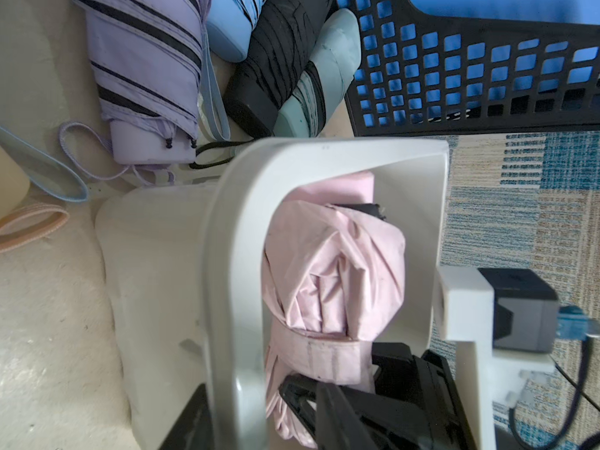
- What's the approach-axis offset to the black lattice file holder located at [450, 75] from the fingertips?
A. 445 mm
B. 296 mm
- B. 296 mm
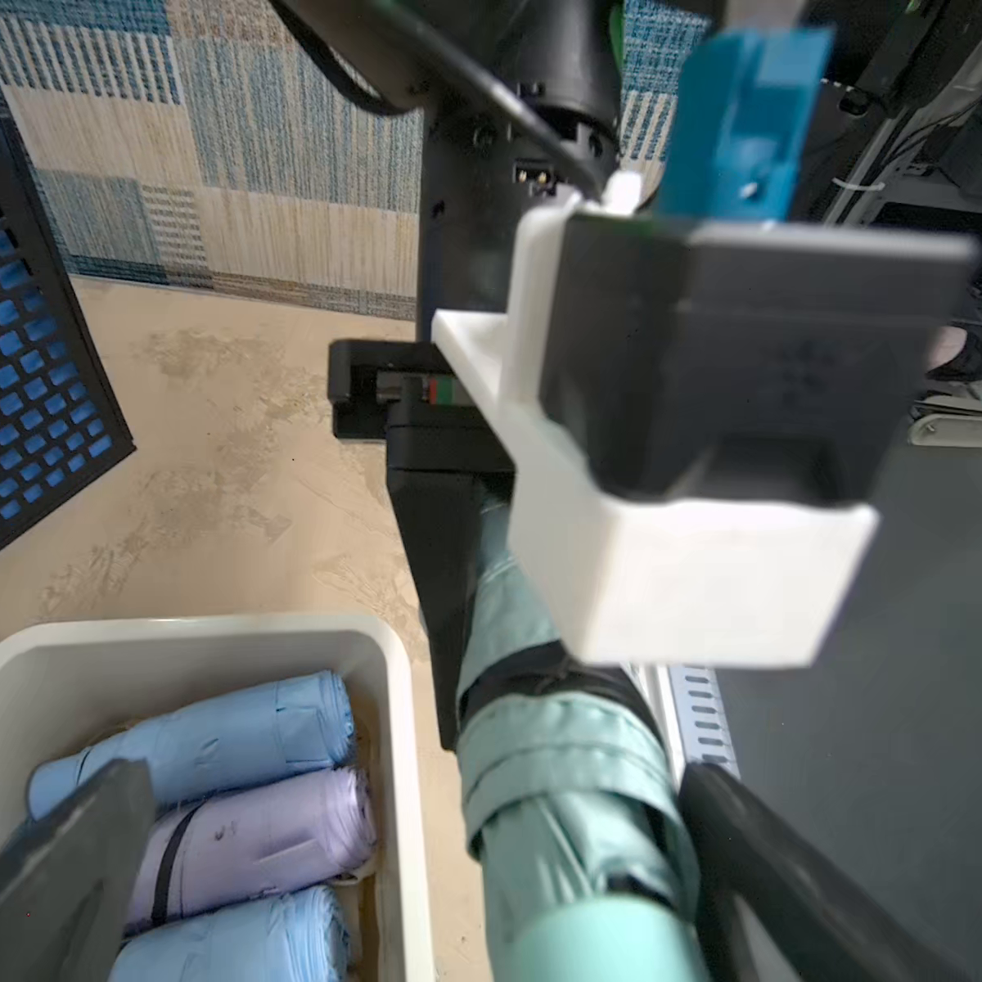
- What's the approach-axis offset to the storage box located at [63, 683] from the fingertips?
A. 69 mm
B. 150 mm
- B. 150 mm
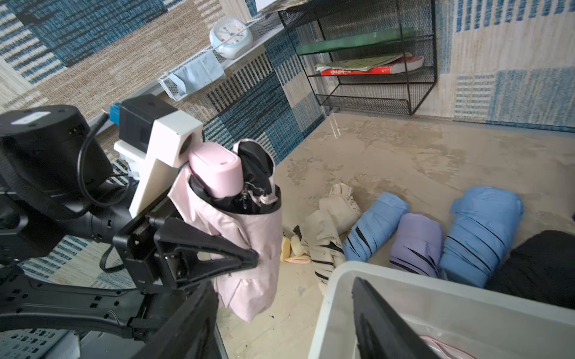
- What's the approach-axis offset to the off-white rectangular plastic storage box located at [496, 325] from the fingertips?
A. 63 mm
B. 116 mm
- A. 63 mm
